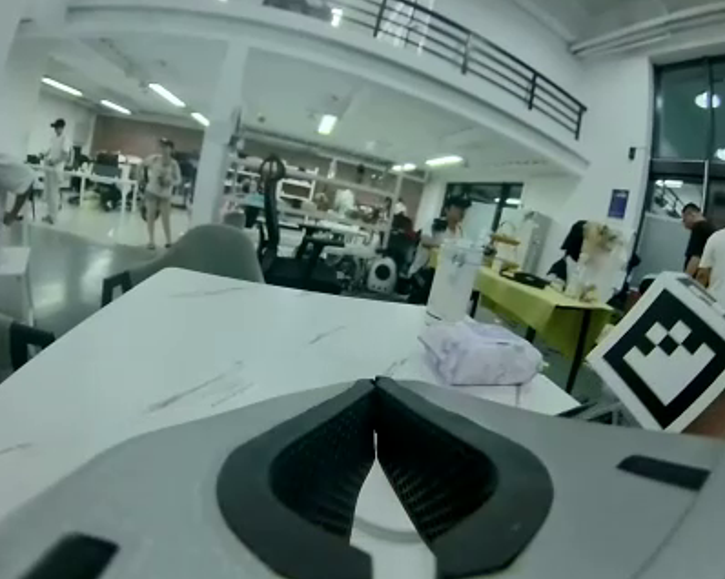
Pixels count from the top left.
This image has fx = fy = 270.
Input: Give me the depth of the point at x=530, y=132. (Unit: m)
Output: roughly 3.235 m
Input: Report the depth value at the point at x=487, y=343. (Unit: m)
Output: roughly 0.372 m
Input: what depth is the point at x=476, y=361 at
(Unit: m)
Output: roughly 0.365 m
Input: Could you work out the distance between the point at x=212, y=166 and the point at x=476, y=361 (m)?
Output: roughly 2.979 m
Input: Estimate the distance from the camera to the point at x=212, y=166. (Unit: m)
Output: roughly 2.428 m
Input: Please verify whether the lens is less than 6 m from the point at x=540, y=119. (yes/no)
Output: yes
